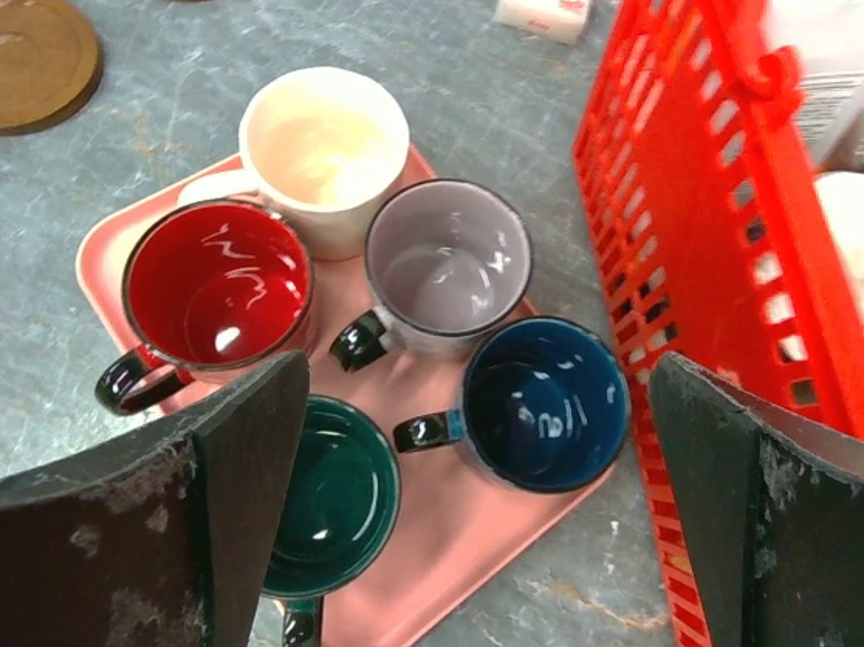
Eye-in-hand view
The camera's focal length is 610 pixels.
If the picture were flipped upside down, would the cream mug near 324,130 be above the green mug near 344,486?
No
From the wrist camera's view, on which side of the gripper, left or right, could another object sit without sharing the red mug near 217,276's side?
Right
